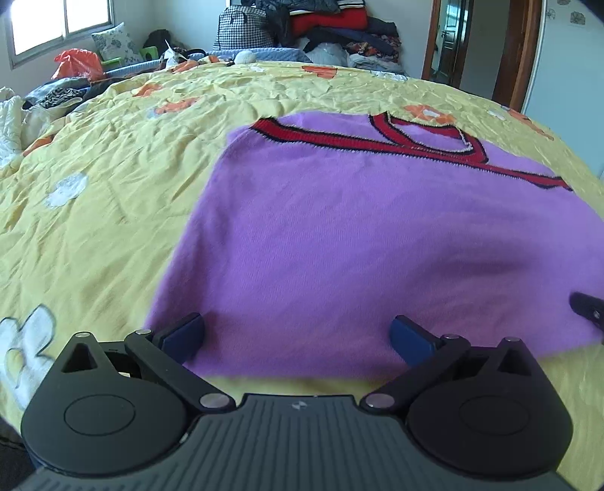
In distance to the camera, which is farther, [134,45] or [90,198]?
[134,45]

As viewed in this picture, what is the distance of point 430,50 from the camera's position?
1.764m

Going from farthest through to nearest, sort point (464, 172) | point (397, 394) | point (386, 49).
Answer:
point (386, 49) → point (464, 172) → point (397, 394)

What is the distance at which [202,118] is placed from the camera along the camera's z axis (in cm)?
34.4

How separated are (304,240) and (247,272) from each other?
0.043 m

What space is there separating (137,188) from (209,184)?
0.292 ft

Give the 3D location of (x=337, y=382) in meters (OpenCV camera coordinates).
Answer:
(0.019, 0.063, 0.128)

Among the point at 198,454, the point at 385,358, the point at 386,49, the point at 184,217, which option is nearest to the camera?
the point at 198,454

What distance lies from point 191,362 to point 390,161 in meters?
0.236

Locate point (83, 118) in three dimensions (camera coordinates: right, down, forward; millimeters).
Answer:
(-426, -268, 386)

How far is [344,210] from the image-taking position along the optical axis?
201mm

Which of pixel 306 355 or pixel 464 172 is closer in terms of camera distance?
pixel 306 355

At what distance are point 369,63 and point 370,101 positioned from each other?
1704 millimetres

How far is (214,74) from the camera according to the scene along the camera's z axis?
56.1cm

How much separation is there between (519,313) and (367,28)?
218.4cm

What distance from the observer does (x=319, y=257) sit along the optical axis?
0.172 metres

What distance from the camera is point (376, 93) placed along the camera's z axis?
47.1cm

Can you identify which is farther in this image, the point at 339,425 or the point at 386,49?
the point at 386,49

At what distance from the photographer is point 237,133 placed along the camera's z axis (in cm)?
29.2

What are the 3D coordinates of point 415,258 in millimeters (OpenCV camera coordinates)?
(76, 3, 173)

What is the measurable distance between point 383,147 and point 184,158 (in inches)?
8.30

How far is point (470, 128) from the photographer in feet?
1.265

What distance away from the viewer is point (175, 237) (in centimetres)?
19.4
